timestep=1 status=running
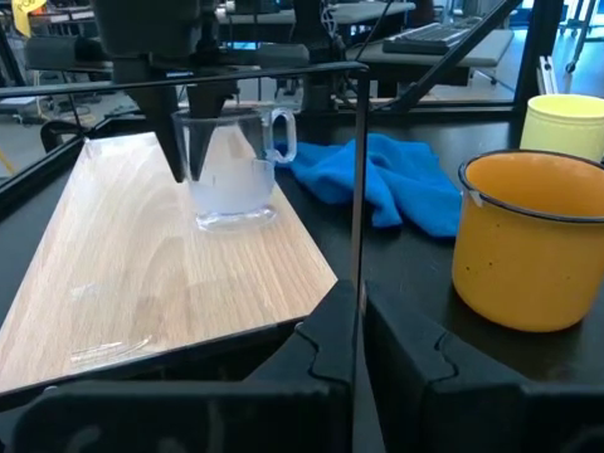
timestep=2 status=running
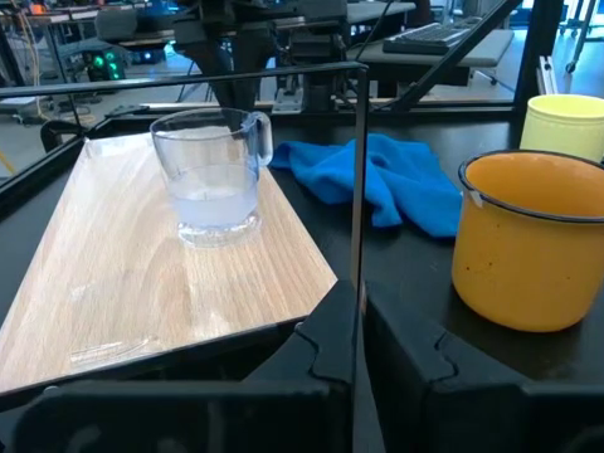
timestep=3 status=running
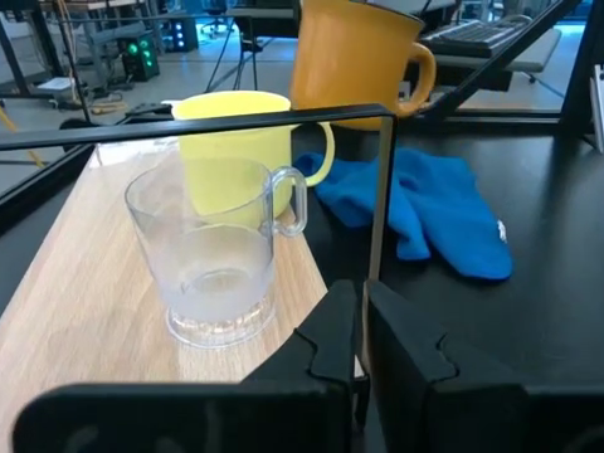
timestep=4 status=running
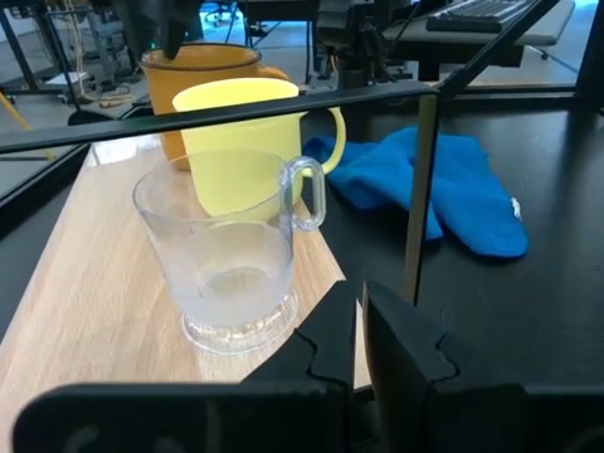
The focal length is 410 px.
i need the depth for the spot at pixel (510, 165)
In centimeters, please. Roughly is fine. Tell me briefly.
About 46 centimeters.
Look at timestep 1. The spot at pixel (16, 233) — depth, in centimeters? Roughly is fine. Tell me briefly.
That's 44 centimeters.
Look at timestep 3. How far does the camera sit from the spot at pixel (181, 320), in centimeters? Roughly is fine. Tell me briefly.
24 centimeters or so.
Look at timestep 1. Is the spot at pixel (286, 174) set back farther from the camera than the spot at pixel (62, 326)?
yep
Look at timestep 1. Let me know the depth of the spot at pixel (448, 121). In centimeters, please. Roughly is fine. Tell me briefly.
70 centimeters, roughly.
